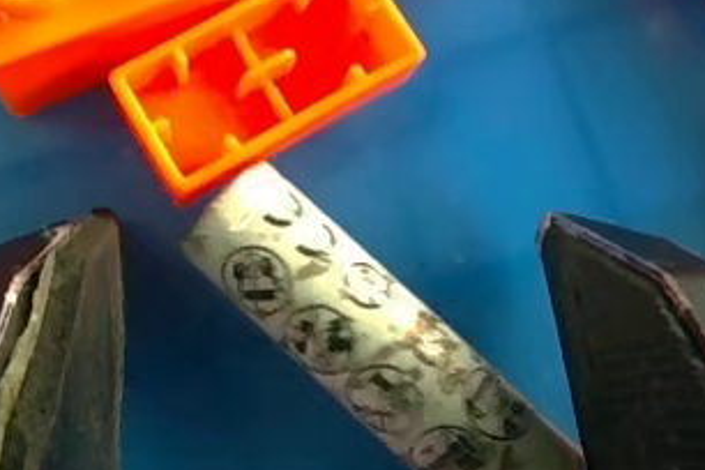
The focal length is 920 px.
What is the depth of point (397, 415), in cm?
9.1
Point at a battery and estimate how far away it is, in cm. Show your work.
Location: (323, 300)
Endpoints: (347, 410), (436, 314)
Span in the image = sqrt((436 - 347)^2 + (410 - 314)^2) = 131 px
Real span ≈ 1.3 cm
Distance from the camera = focal length * real span / span in the image = 920 * 1.3 / 131 = 9.1 cm
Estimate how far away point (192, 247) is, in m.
0.095
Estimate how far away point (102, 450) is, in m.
0.085
